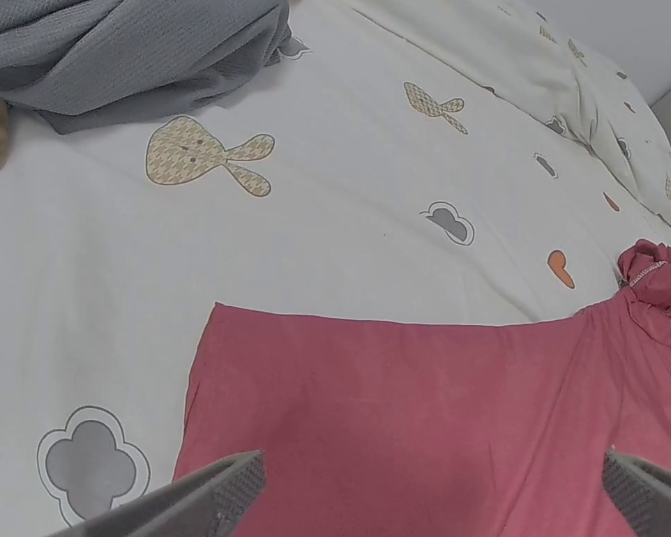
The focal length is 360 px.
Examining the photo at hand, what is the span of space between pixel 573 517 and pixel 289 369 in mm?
188

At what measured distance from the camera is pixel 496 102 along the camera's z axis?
44.7 cm

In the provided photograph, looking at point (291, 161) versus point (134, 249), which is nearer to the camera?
point (134, 249)

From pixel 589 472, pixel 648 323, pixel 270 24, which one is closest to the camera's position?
pixel 589 472

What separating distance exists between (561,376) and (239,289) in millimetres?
211

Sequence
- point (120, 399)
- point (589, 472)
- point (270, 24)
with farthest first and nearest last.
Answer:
point (270, 24), point (589, 472), point (120, 399)

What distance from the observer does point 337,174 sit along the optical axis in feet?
0.85

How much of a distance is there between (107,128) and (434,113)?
29.8 cm

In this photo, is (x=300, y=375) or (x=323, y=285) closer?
(x=300, y=375)

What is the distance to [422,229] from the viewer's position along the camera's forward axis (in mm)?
259

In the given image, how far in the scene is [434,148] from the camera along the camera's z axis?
0.32 metres

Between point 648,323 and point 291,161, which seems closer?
point 291,161

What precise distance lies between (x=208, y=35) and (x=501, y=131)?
1.149 feet

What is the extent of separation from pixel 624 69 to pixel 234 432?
142.2cm

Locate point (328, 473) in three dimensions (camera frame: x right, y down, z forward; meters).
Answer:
(-0.006, 0.090, 0.149)

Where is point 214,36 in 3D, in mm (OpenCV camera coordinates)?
(-82, -143, 207)

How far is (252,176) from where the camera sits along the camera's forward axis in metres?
0.23

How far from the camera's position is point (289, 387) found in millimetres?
166

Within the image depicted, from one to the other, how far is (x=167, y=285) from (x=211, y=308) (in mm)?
25

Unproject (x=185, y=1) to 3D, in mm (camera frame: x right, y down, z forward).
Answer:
(-94, -151, 181)

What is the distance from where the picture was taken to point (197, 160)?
22.4 cm

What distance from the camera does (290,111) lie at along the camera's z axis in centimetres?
27.6

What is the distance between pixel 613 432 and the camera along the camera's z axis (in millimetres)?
205
